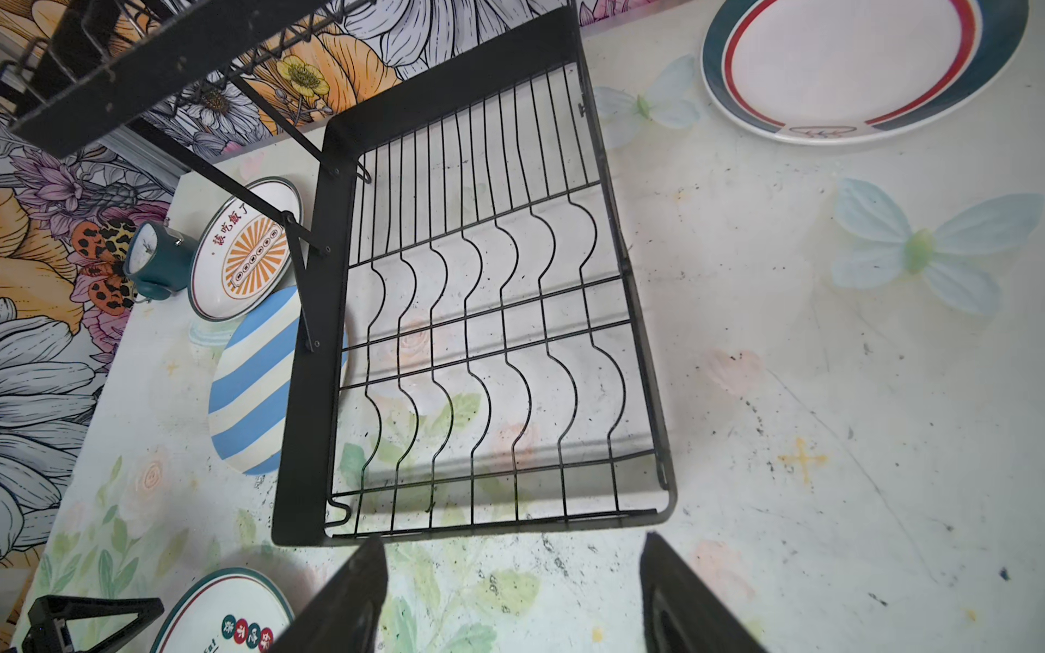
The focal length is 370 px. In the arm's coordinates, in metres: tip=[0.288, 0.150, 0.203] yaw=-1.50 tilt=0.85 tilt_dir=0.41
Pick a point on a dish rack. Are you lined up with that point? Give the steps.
Dish rack: pixel (480, 418)
Going straight down, the gripper lands at: (602, 504)
Error right in the image ~ -0.095 m
Error up in the image ~ 0.063 m
Image right, in the arm's axes = (cos(yaw), sin(yaw)) = (cos(-1.50), sin(-1.50)) = (0.071, -0.997)
Image up, in the arm's axes = (-sin(yaw), cos(yaw)) = (0.997, 0.071)
Move = error right * image right + error up * image up = -0.095 * (0.071, -0.997) + 0.063 * (0.997, 0.071) = (0.056, 0.099) m
Target = tip + move = (0.288, 0.150) + (0.056, 0.099) = (0.344, 0.249) m
Distance to move = sqrt(0.056**2 + 0.099**2) = 0.114 m
Lined up (within 0.02 m)? 0.114 >= 0.02, so no
